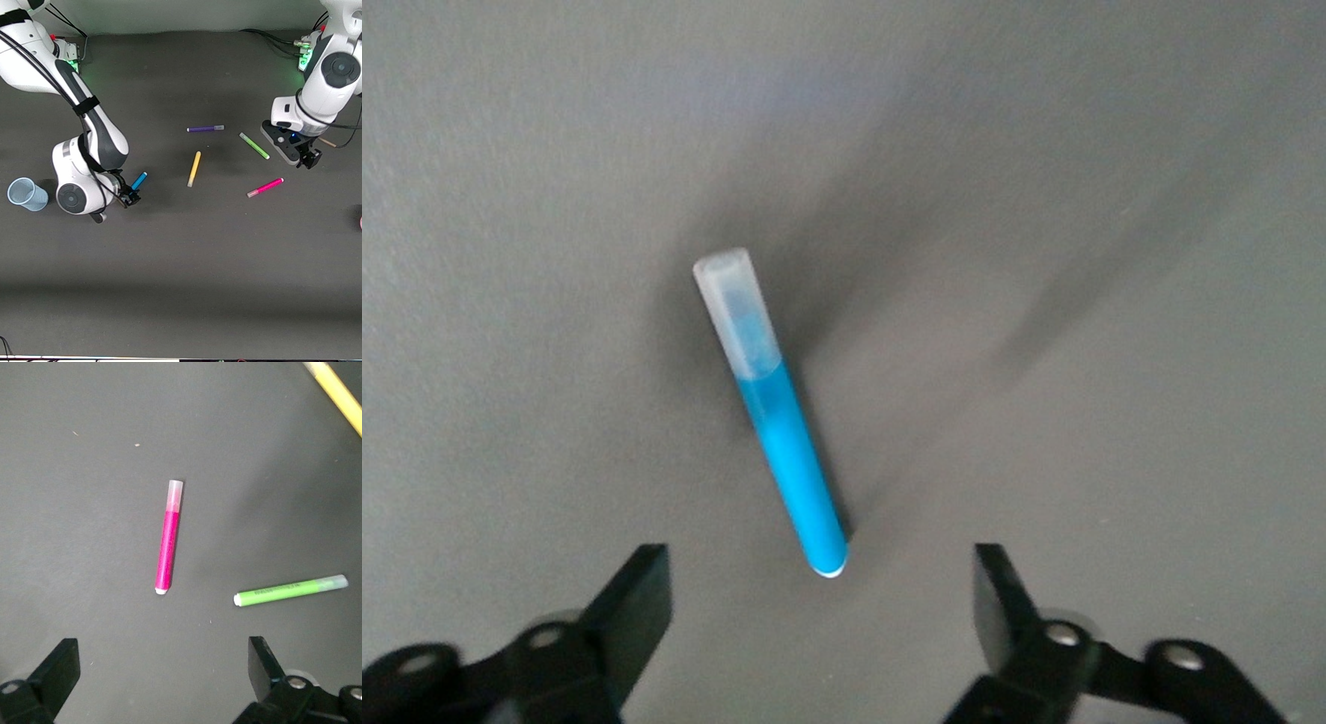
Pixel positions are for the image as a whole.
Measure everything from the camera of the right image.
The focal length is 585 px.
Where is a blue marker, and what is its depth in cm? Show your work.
Location: (774, 420)
Opposite edges: (752, 422), (801, 406)
Size in the image = sqrt((801 - 752)^2 + (422 - 406)^2) = 52 px
Actual size ≈ 1.7 cm
Distance = focal length * actual size / size in the image = 585 * 1.7 / 52 = 19.1 cm
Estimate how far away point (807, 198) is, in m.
0.161
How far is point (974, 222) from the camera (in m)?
0.177
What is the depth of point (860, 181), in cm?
16.2
